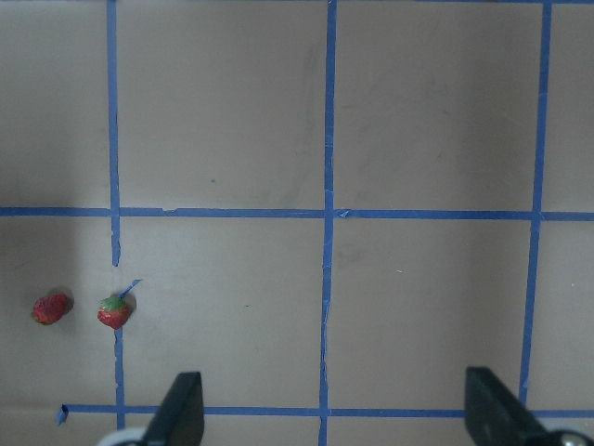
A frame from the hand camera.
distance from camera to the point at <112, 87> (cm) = 48.2
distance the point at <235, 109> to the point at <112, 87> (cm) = 13.9
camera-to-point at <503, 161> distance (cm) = 48.8
